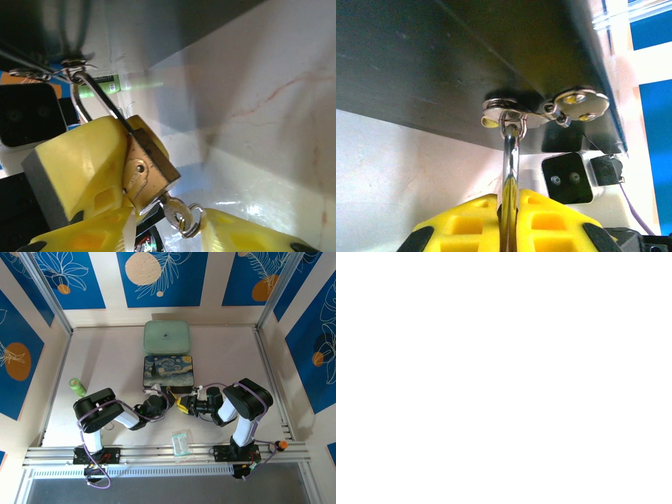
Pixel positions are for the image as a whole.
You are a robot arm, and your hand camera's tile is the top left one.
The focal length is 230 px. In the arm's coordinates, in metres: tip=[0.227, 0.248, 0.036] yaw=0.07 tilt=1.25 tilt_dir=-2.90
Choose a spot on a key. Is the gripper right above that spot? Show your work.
Key: pixel (169, 204)
Where the gripper would land: (184, 214)
Offset right in the image ≈ -0.007 m
Offset up in the image ≈ 0.000 m
Image right, in the arm's axes = (cos(yaw), sin(yaw)) = (cos(0.07), sin(0.07)) = (0.998, 0.070)
Image up, in the arm's axes = (-sin(yaw), cos(yaw)) = (-0.070, 0.998)
Move = offset right × image right + offset up × image up = -0.007 × (0.998, 0.070) + 0.000 × (-0.070, 0.998) = (-0.007, 0.000) m
New position = tip + move = (0.227, 0.248) + (-0.007, 0.000) = (0.220, 0.248) m
Distance to move = √((-0.007)² + 0.000²) = 0.007 m
Lined up (within 0.02 m)? 0.007 < 0.02, so yes
